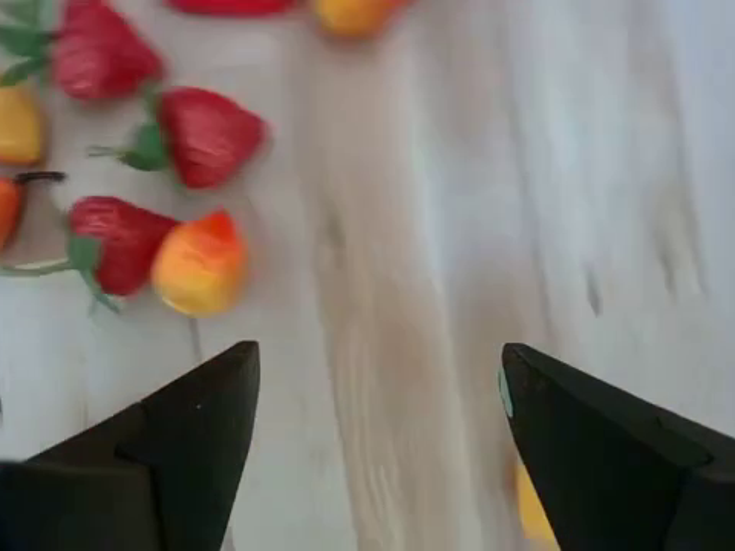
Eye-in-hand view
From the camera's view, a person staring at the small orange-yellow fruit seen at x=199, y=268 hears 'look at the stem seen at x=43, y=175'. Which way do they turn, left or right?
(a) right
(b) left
b
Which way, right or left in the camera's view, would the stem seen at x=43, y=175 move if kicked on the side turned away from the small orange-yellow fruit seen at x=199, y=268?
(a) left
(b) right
b
